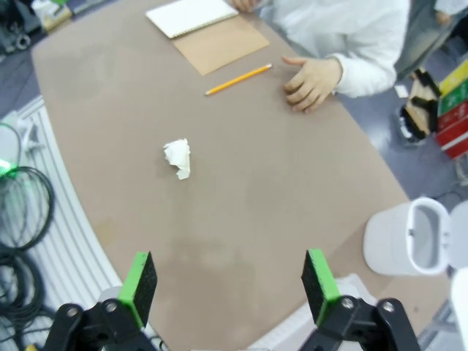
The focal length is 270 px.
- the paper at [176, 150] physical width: 0.04 m
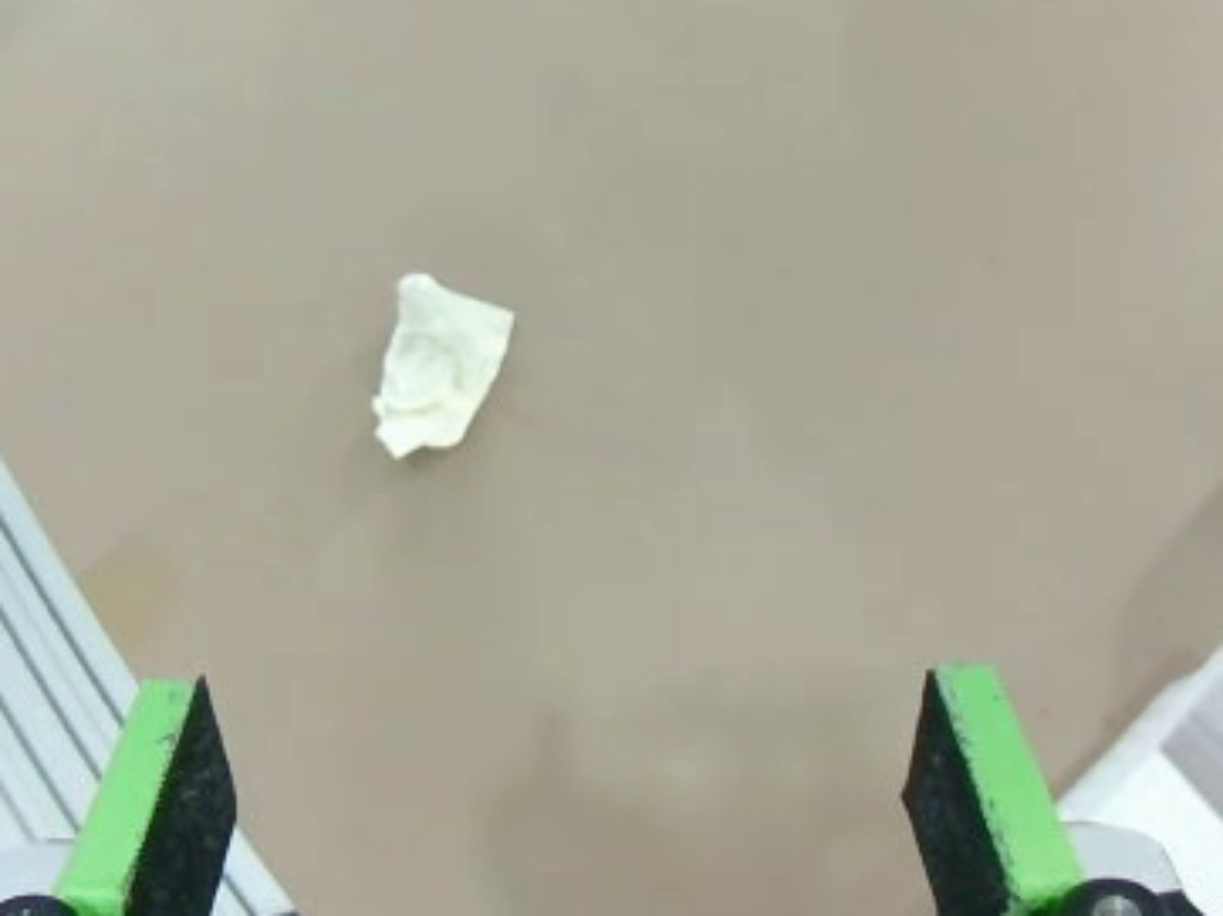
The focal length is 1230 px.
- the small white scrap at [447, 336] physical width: 0.04 m
